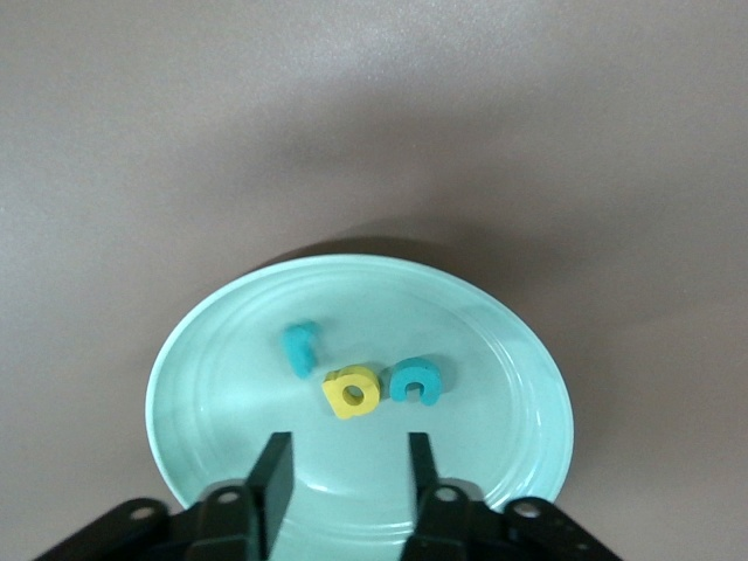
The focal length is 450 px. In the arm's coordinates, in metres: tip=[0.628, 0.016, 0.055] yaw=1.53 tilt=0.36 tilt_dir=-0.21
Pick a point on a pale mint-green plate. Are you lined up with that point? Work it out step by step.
Pale mint-green plate: at (224, 388)
Spot straight below the gripper: (361, 376)
Gap right in the image ≈ -0.068 m
Gap up in the image ≈ -0.014 m
Image right, in the arm's axes = (cos(yaw), sin(yaw)) = (cos(1.53), sin(1.53)) = (0.041, 0.999)
Image up, in the arm's axes = (-sin(yaw), cos(yaw)) = (-0.999, 0.041)
Move = gap right × image right + gap up × image up = -0.068 × (0.041, 0.999) + (-0.014) × (-0.999, 0.041) = (0.011, -0.069) m
New position = tip + move = (0.628, 0.016) + (0.011, -0.069) = (0.639, -0.053) m
Distance to move = √(0.011² + (-0.069)²) = 0.070 m
Lined up (within 0.02 m)? 0.070 ≥ 0.02, so no
